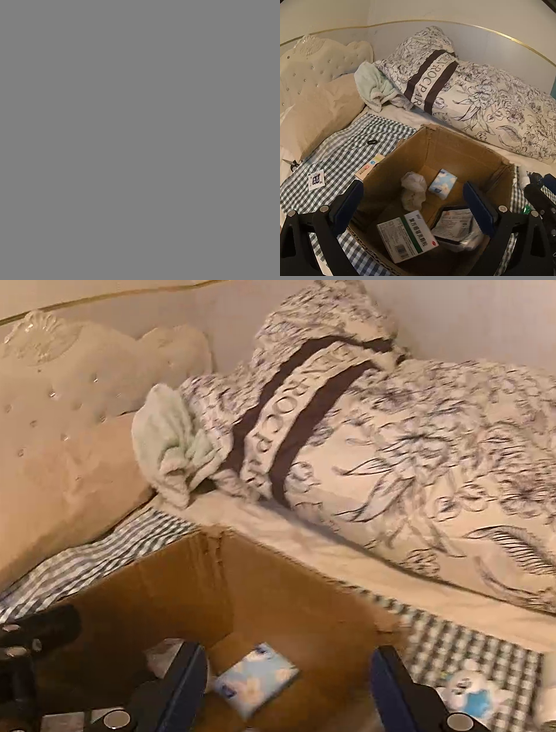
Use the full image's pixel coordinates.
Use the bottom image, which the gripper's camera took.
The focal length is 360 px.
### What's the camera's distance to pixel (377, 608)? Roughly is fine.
231 millimetres

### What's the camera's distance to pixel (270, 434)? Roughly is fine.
549 millimetres

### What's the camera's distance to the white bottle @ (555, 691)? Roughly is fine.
246 millimetres

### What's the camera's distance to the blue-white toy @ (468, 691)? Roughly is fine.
272 millimetres

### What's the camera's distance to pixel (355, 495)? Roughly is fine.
474 millimetres

